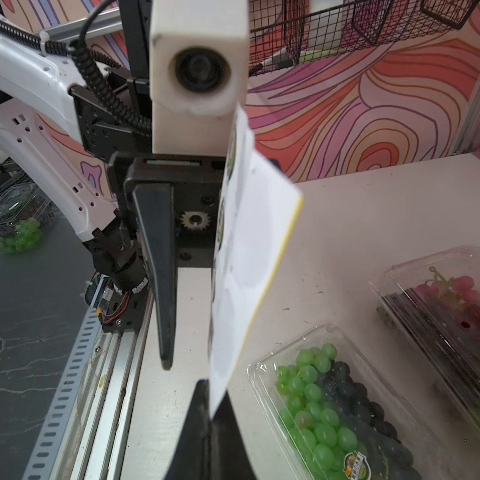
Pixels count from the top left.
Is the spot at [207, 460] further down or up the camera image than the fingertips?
down
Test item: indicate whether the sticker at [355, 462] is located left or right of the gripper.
right
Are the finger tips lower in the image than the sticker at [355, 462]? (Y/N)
N
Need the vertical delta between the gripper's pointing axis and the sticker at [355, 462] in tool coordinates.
down 18.5 centimeters
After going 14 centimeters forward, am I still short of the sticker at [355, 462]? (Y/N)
N
